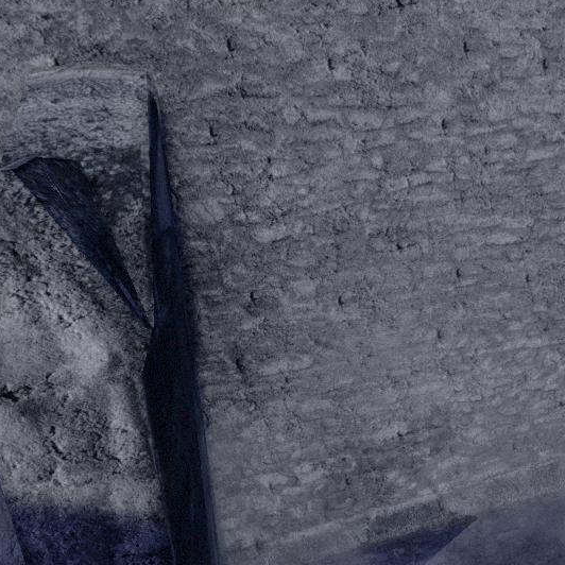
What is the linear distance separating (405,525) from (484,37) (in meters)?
3.90

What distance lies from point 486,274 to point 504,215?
49 centimetres

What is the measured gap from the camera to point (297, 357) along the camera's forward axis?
2.62 metres

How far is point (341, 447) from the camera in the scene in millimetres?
2864

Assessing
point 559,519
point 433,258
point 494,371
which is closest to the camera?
point 433,258

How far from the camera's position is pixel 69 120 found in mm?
1681

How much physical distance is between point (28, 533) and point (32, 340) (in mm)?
746

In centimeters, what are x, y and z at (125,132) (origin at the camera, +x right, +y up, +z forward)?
(-75, 73, 166)

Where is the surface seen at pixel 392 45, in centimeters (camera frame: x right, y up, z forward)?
(74, 159, 216)

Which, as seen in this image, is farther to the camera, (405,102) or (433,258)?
(433,258)

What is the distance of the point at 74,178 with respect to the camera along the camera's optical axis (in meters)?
1.37

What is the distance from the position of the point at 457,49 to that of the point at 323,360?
243 centimetres

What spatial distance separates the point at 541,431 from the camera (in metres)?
3.13

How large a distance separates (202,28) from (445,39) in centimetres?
161

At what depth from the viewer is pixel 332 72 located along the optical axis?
2.16 m

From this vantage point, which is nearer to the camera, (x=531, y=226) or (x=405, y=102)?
(x=405, y=102)

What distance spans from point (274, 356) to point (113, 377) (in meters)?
1.46

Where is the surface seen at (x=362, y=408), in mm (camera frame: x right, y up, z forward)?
(667, -1028, 2802)

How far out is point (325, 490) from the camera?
294 cm

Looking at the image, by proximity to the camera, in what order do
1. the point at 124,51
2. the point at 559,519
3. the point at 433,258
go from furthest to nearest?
1. the point at 559,519
2. the point at 433,258
3. the point at 124,51

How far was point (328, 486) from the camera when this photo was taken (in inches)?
116

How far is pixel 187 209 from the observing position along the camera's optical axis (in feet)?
7.41

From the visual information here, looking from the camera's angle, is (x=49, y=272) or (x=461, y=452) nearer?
(x=49, y=272)
